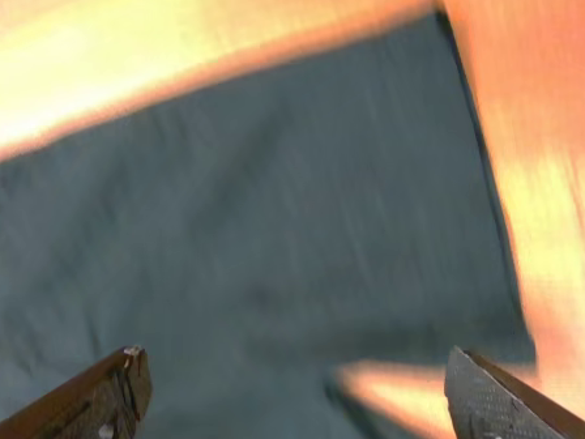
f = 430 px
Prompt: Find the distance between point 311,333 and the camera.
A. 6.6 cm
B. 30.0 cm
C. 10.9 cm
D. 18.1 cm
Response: B.

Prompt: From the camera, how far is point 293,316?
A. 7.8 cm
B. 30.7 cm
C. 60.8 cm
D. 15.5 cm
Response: B.

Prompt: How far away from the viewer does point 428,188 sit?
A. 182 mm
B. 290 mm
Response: B.

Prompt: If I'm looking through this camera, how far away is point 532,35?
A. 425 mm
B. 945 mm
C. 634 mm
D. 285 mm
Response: D.

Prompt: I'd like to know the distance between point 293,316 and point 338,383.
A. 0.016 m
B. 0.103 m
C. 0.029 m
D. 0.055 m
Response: D.

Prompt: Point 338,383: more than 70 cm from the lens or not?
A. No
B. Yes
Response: A.

